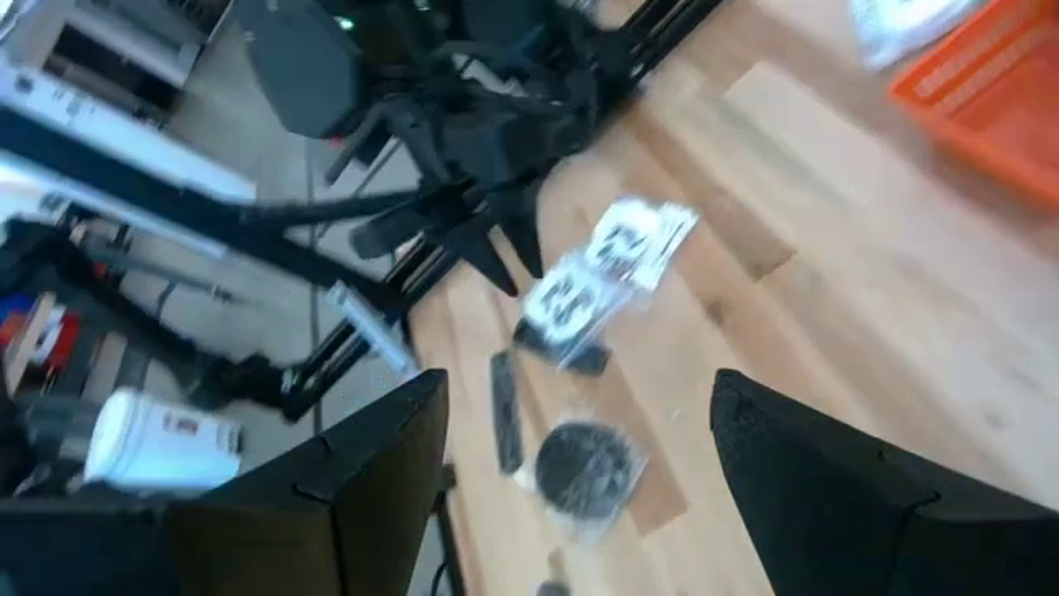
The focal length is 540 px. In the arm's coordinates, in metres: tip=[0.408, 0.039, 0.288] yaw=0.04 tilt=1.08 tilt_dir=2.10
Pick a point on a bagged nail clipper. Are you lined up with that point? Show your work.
Bagged nail clipper: at (902, 25)
Going straight down, the gripper lands at: (895, 535)
Gap right in the picture ≈ 0.111 m
Gap up in the picture ≈ 0.329 m
Picture right, in the arm's axes = (cos(yaw), sin(yaw)) = (cos(0.04), sin(0.04)) = (0.999, 0.040)
Picture up, in the arm's axes = (-sin(yaw), cos(yaw)) = (-0.040, 0.999)
Move = gap right × picture right + gap up × picture up = 0.111 × (0.999, 0.040) + 0.329 × (-0.040, 0.999) = (0.098, 0.333) m
Target = tip + move = (0.408, 0.039) + (0.098, 0.333) = (0.506, 0.372) m
Length of the move = √(0.098² + 0.333²) = 0.347 m
Lined up (within 0.02 m)? 0.347 ≥ 0.02, so no
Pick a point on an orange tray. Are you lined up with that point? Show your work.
Orange tray: at (977, 91)
Going straight down, the gripper lands at: (895, 535)
Gap right in the picture ≈ 0.128 m
Gap up in the picture ≈ 0.255 m
Picture right, in the arm's axes = (cos(yaw), sin(yaw)) = (cos(0.04), sin(0.04)) = (0.999, 0.040)
Picture up, in the arm's axes = (-sin(yaw), cos(yaw)) = (-0.040, 0.999)
Move = gap right × picture right + gap up × picture up = 0.128 × (0.999, 0.040) + 0.255 × (-0.040, 0.999) = (0.118, 0.260) m
Target = tip + move = (0.408, 0.039) + (0.118, 0.260) = (0.526, 0.299) m
Length of the move = √(0.118² + 0.260²) = 0.286 m
Lined up (within 0.02 m)? 0.286 ≥ 0.02, so no
